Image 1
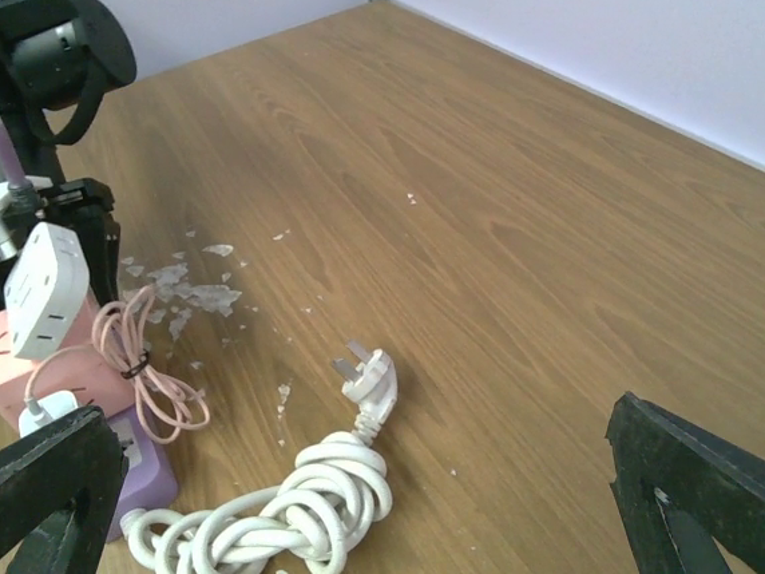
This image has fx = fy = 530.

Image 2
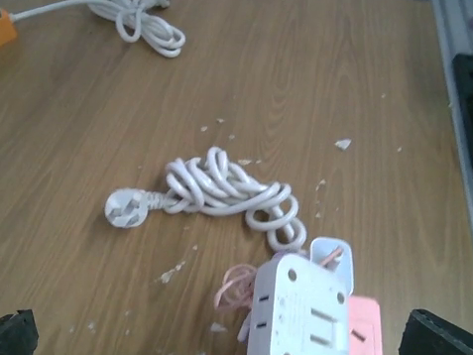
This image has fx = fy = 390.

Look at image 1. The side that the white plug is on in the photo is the left.
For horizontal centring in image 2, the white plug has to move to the right.
